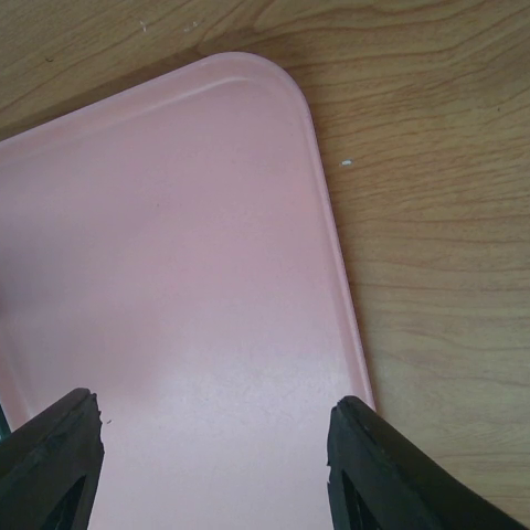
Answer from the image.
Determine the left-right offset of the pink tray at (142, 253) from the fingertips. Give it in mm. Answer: 40 to the left
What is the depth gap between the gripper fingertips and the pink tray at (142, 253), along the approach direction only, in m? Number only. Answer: 0.131
